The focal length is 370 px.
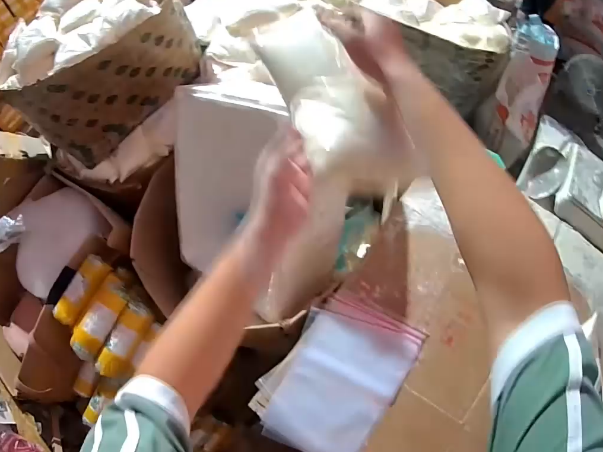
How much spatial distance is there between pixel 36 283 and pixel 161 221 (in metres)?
0.504

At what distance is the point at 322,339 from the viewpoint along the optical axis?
816 mm

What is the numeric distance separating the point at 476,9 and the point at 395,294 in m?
1.269

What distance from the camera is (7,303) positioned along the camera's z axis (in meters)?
1.071

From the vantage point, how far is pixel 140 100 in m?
1.003

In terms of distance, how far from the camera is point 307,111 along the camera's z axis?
1.464 ft

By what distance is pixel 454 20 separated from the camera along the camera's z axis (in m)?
1.329

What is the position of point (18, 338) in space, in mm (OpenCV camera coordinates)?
(-1005, 412, 976)

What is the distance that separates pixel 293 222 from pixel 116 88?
0.780 meters

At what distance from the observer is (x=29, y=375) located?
0.832 metres

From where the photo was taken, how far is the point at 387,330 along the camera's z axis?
0.817 metres

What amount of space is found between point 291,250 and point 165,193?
0.456 metres

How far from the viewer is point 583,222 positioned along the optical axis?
80.3 cm

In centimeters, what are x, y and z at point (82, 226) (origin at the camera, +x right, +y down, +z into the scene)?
(-67.9, 0.1, 98.9)

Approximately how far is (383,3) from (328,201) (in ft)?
3.753

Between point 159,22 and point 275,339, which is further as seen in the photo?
point 275,339

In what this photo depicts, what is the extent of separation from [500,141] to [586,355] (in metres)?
1.551

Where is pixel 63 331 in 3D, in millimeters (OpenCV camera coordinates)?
(-769, 350, 971)

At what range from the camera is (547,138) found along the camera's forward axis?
0.968 m
